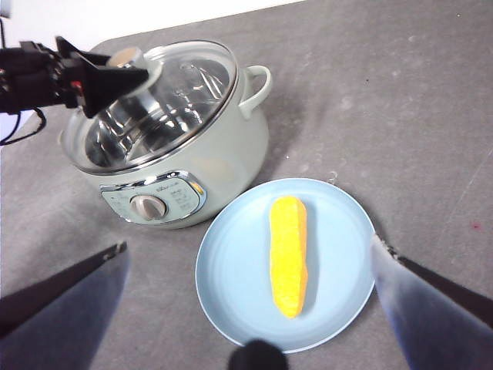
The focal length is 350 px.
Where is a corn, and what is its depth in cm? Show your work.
Pixel: (288, 211)
Edge pixels: (287, 196), (289, 317)
Span in the image = √((289 − 287)² + (317 − 196)²) = 121 px
Actual span ≈ 12.9 cm
Depth = focal length × actual span ÷ span in the image = 350 × 12.9 ÷ 121 = 37.3 cm
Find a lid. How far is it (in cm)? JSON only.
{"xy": [186, 92], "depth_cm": 53.0}
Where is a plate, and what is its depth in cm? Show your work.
Pixel: (232, 269)
Edge pixels: (283, 351), (285, 179)
Span in the image = √((285 − 283)² + (351 − 179)²) = 172 px
Actual span ≈ 19.6 cm
Depth = focal length × actual span ÷ span in the image = 350 × 19.6 ÷ 172 = 39.9 cm
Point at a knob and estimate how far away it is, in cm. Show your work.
Pixel: (149, 207)
Edge pixels: (132, 208), (166, 208)
Span in the image = 166 − 132 = 34 px
Actual span ≈ 4.0 cm
Depth = focal length × actual span ÷ span in the image = 350 × 4.0 ÷ 34 = 41.2 cm
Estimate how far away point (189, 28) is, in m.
0.88
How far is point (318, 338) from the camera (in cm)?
31.8
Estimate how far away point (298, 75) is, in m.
0.60
